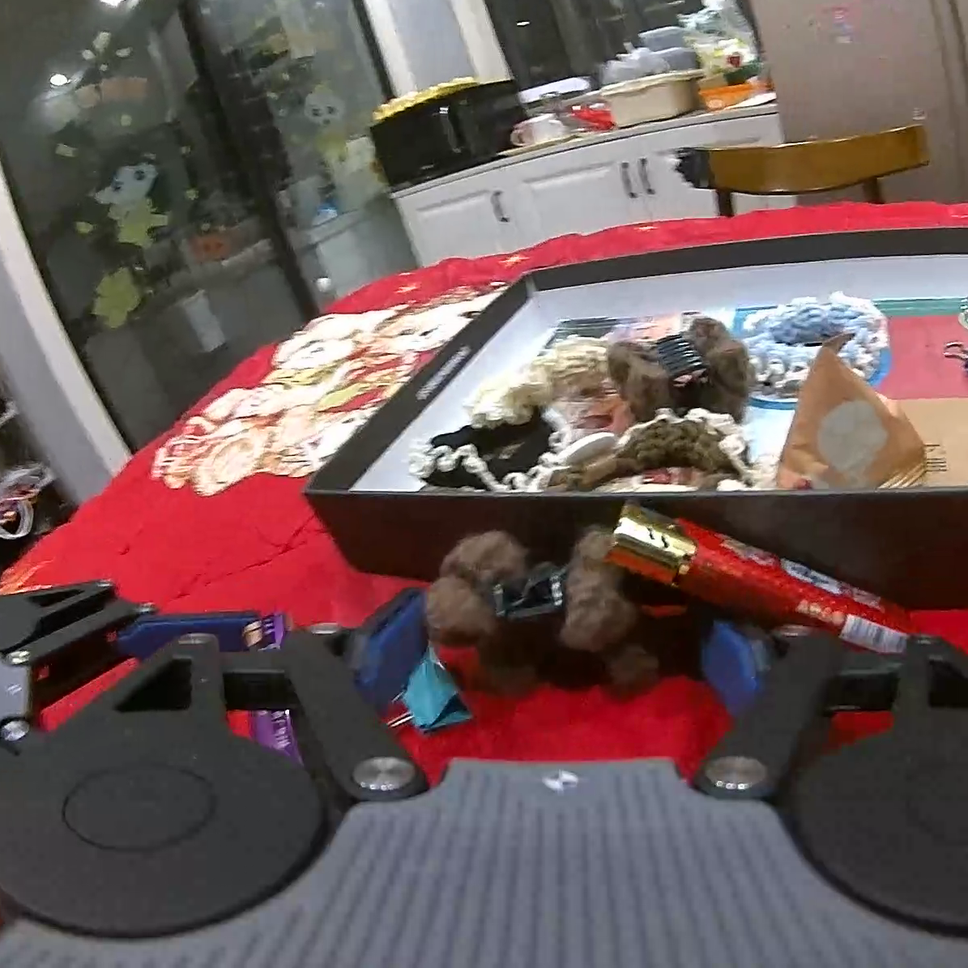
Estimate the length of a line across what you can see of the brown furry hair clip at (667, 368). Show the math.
Actual size ≈ 5.6 cm
Edge pixels: (608, 369), (750, 368)
Size in pixels = √((750 - 608)² + (369 - 368)²) = 142 px
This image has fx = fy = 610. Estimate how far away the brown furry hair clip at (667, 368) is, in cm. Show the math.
Depth = focal length · actual size / size in pixels = 610 · 5.6 / 142 = 24.1 cm
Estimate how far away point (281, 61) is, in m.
1.60
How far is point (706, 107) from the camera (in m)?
1.58
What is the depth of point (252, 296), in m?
1.67
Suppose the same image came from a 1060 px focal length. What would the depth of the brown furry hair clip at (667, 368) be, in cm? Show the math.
Depth = focal length · actual size / size in pixels = 1060 · 5.6 / 142 = 41.8 cm
